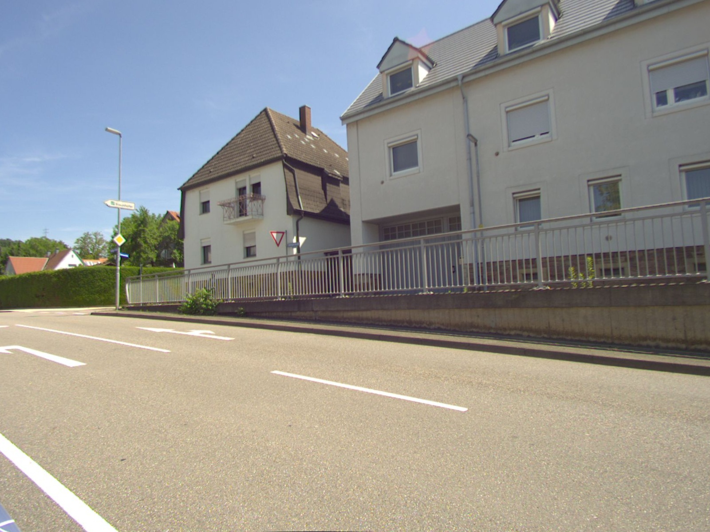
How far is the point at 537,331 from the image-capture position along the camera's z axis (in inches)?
346

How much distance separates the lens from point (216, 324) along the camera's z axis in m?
13.3

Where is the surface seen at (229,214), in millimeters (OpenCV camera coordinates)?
(-6779, -2694, 23419)

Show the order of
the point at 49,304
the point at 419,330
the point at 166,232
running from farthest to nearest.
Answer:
the point at 166,232, the point at 49,304, the point at 419,330

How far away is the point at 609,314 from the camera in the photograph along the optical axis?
319 inches

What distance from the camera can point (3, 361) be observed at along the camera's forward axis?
750 cm

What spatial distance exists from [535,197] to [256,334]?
407 inches

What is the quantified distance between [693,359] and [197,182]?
23711 mm

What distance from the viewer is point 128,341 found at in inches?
397

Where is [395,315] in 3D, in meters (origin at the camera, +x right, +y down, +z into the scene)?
(0.95, 1.16, 10.69)

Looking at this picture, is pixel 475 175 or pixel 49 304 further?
pixel 49 304

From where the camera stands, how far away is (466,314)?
965 cm

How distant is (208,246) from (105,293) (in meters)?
12.5

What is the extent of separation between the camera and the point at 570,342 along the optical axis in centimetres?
829

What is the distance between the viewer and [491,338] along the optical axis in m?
8.91

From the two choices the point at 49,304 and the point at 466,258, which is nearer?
the point at 466,258

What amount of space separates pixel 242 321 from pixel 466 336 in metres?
6.77

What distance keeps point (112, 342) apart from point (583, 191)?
13.8 m

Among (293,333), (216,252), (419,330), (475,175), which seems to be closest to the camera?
(419,330)

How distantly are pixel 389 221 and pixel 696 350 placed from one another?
41.5 feet

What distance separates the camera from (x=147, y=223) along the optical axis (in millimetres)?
36460

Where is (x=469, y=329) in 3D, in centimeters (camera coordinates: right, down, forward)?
(240, 130, 960)
